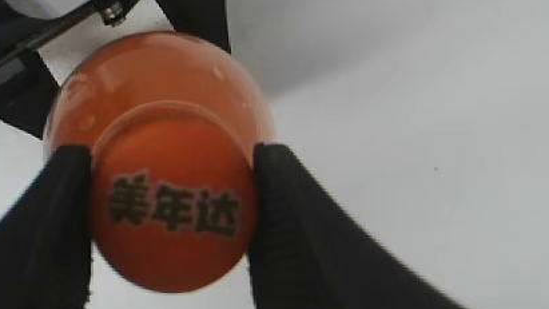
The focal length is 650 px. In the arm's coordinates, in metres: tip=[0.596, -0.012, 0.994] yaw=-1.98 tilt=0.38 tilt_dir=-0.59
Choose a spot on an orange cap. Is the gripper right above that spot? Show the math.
Orange cap: at (171, 209)
Going straight down, the gripper lands at: (174, 196)
Error right in the picture ≈ -0.003 m
Error up in the picture ≈ 0.003 m
Picture right, in the arm's axes = (cos(yaw), sin(yaw)) = (cos(-1.98), sin(-1.98)) = (-0.398, -0.917)
Picture up, in the arm's axes = (-sin(yaw), cos(yaw)) = (0.917, -0.398)
Move = error right * picture right + error up * picture up = -0.003 * (-0.398, -0.917) + 0.003 * (0.917, -0.398) = (0.004, 0.002) m
New position = tip + move = (0.596, -0.012) + (0.004, 0.002) = (0.600, -0.010) m
Length of the move = sqrt(0.004^2 + 0.002^2) = 0.004 m
Lined up (within 0.02 m)? 0.004 < 0.02, so yes
